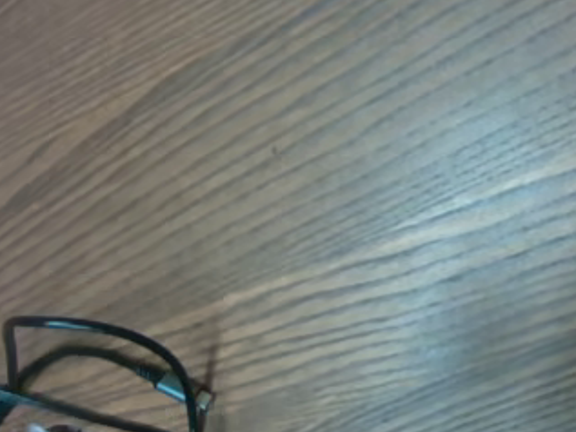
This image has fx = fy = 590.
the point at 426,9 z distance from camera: 270 millimeters.
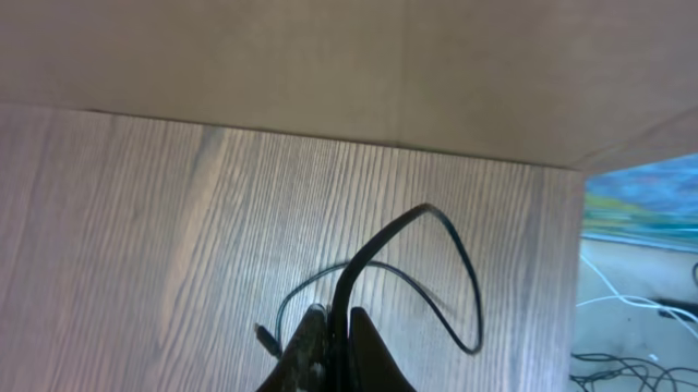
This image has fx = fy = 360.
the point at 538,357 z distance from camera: 341 millimeters.
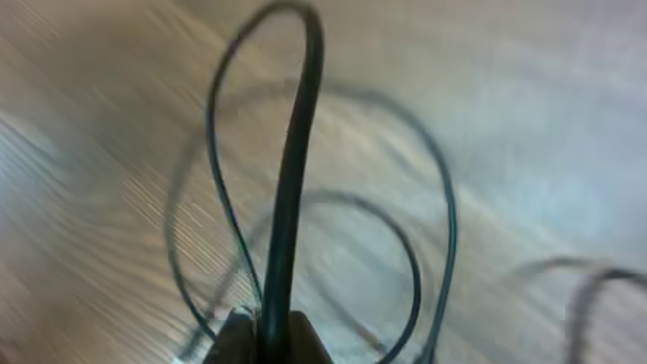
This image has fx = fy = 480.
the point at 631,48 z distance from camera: 284 millimeters.
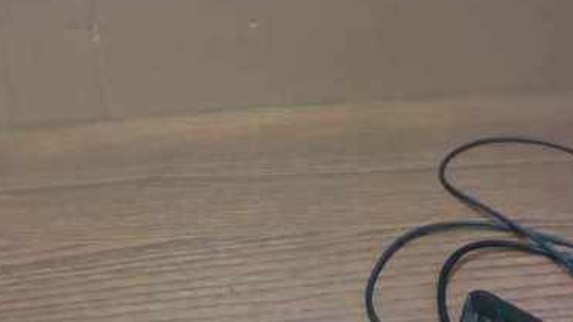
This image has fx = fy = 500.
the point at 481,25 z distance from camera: 608 millimeters.
